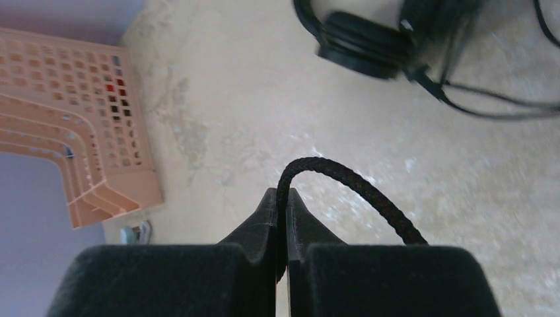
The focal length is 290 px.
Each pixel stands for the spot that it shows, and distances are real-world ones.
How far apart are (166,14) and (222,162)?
10.46 inches

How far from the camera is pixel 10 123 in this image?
54.2 centimetres

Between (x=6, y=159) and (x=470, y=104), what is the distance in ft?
3.404

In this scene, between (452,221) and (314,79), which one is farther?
(314,79)

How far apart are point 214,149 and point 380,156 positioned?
24.8 centimetres

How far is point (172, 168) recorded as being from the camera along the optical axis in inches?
19.97

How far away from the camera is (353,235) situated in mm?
284

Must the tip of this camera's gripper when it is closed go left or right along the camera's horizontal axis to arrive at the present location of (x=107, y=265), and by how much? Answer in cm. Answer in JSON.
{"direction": "left", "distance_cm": 1.9}

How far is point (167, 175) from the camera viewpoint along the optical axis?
0.523 metres

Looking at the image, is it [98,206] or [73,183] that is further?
[73,183]

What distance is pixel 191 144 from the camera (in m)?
0.456

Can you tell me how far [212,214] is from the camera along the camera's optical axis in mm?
443

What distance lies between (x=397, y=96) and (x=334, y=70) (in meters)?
0.067

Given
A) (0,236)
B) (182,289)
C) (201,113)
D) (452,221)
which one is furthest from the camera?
(0,236)

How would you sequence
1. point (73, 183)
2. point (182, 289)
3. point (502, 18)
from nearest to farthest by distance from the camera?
point (182, 289) < point (502, 18) < point (73, 183)

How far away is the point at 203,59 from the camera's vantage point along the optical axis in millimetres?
409

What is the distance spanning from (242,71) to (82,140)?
393mm

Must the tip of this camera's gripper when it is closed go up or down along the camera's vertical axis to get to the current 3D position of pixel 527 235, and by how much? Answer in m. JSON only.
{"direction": "down", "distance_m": 0.034}

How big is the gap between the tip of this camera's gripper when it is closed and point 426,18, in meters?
0.132

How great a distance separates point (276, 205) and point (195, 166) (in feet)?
1.219

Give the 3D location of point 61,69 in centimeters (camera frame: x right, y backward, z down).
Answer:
(-37.8, -47.9, -16.0)

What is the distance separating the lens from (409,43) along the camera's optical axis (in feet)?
0.615

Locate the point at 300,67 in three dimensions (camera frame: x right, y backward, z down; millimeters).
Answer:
(15, -300, -101)

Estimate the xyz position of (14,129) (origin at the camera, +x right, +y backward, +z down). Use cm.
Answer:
(-51.9, -54.2, -6.5)

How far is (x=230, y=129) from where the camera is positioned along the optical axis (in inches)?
15.25

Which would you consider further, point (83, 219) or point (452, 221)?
point (83, 219)

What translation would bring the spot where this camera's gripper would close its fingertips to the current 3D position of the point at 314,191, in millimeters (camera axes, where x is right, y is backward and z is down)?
(32, -160, 16)
